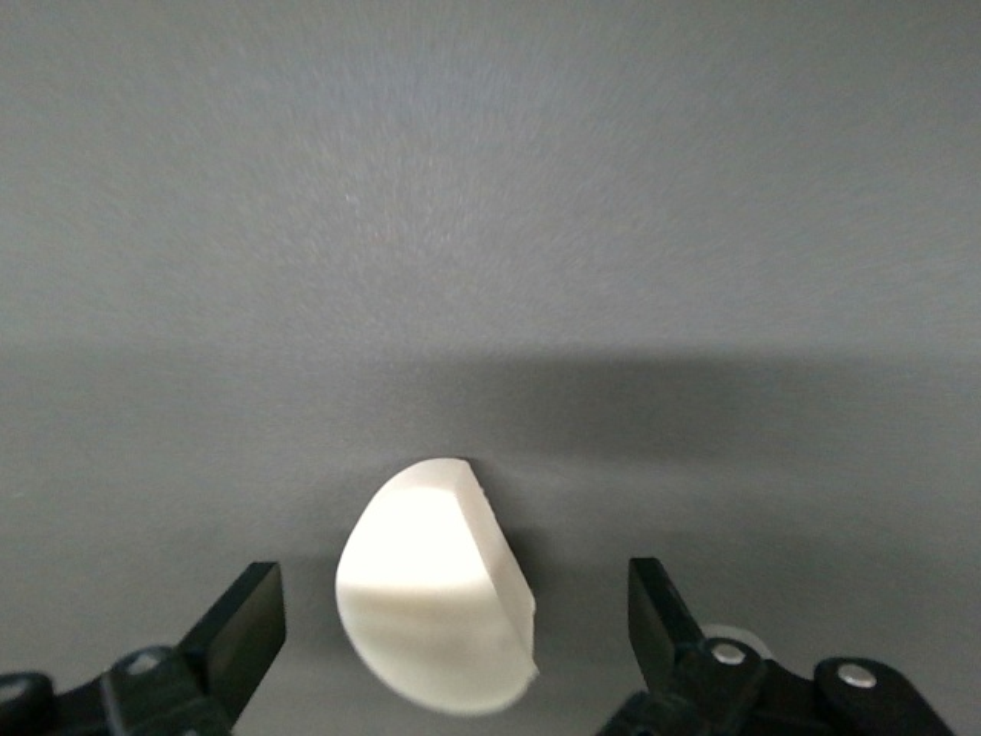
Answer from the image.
how much to nudge the hand left or right for the bun
Measure in cm. 0.4 to the left
